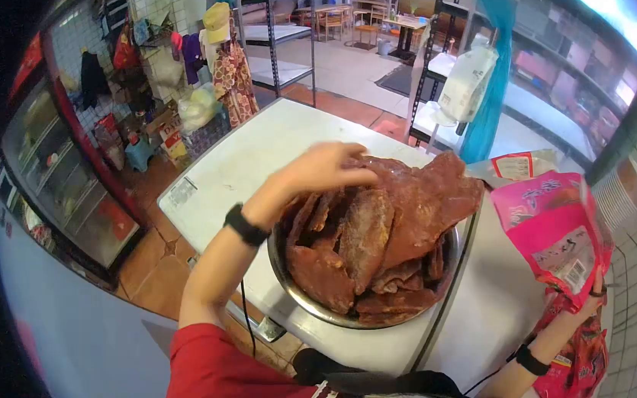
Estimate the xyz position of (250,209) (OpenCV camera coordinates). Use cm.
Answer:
(-8.3, 1.3, 27.7)

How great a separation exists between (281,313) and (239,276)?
0.24 meters

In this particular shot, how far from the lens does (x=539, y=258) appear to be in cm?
18.1

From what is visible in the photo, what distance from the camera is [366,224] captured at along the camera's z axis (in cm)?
32.9

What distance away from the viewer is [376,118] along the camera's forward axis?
2.21 meters

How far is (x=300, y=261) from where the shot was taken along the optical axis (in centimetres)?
35.2

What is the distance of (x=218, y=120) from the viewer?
1.71 meters

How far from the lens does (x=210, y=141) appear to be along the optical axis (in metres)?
1.75

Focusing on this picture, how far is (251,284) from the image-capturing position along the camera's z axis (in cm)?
50.4

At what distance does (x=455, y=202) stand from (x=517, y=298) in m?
0.43

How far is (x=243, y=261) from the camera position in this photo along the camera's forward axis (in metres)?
0.27

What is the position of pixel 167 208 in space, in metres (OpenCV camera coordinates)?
(-0.509, 0.031, 0.667)

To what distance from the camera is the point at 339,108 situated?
7.584ft

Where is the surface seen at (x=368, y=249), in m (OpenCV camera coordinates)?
(0.068, 0.069, 0.315)
